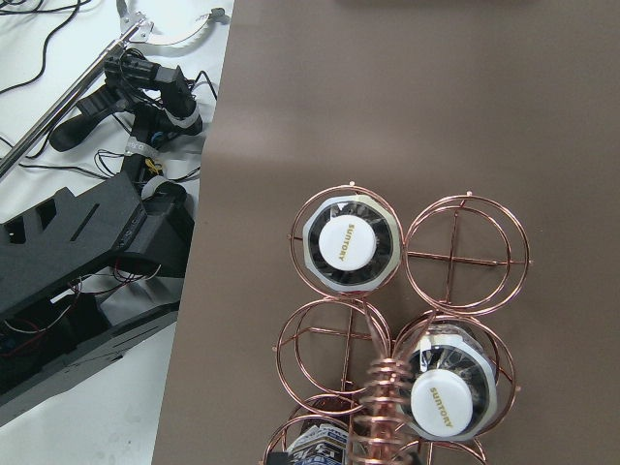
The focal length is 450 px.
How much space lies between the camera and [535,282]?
1.377 feet

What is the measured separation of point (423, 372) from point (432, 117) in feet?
0.934

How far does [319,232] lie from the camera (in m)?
0.273

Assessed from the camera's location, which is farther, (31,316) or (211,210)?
(31,316)

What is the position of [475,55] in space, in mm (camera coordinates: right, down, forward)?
(163, -177, 445)

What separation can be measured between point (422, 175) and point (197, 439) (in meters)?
0.359

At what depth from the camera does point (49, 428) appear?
620 millimetres

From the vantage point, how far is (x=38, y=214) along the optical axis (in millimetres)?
532

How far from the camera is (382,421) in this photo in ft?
0.800

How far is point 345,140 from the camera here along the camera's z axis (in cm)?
46.5

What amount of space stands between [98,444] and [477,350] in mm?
555

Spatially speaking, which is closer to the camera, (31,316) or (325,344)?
(325,344)

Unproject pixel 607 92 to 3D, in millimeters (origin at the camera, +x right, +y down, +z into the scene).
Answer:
(278, -133, 418)

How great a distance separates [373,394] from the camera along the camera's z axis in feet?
0.836

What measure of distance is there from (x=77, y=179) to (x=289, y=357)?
0.415 m

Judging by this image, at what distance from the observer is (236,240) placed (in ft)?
1.578

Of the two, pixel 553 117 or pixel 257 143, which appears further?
pixel 257 143

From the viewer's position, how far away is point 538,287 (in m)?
0.419

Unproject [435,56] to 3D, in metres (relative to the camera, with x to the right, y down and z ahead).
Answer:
(0.126, -0.180, 0.453)

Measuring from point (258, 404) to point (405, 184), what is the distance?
27.0 centimetres

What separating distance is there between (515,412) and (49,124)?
68.0 centimetres
